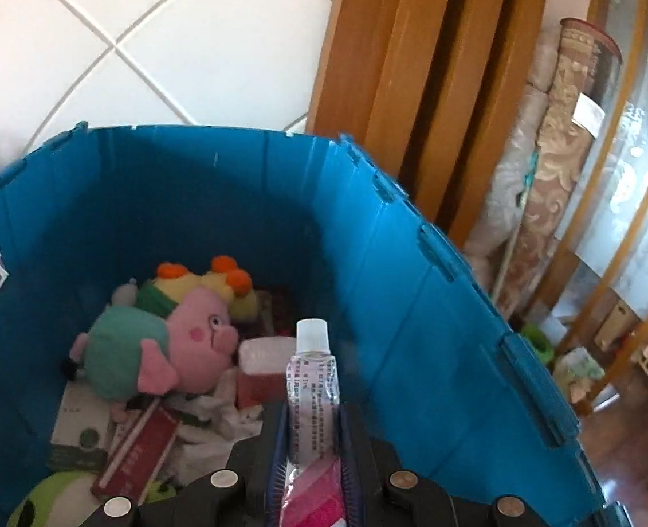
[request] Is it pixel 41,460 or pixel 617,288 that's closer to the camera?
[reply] Pixel 41,460.
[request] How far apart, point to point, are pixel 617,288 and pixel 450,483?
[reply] 110.4 cm.
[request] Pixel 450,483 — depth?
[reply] 16.0 cm.
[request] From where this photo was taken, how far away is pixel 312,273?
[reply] 49.1 cm.
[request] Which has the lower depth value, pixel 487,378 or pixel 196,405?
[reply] Pixel 487,378.
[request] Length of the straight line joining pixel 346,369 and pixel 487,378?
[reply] 18.6 cm.
